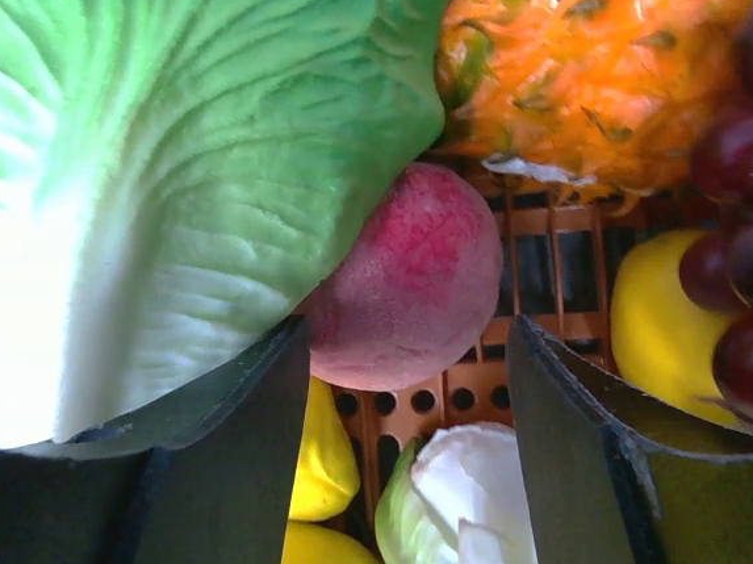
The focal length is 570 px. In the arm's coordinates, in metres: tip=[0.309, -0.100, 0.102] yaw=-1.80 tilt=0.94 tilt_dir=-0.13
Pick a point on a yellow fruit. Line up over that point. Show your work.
Yellow fruit: pixel (325, 484)
Where the gripper would land: (408, 325)
Offset right in the picture ≈ -0.036 m
Offset up in the picture ≈ -0.059 m
Picture right, in the arm's axes = (cos(yaw), sin(yaw)) = (cos(-1.80), sin(-1.80)) = (-0.227, -0.974)
Picture up, in the arm's axes = (-sin(yaw), cos(yaw)) = (0.974, -0.227)
Move = offset right * picture right + offset up * picture up = -0.036 * (-0.227, -0.974) + (-0.059) * (0.974, -0.227) = (-0.049, 0.048) m
New position = tip + move = (0.309, -0.100) + (-0.049, 0.048) = (0.260, -0.052) m
Length of the move = sqrt((-0.049)^2 + 0.048^2) = 0.069 m
Lined up already (within 0.02 m)? 0.069 >= 0.02, so no
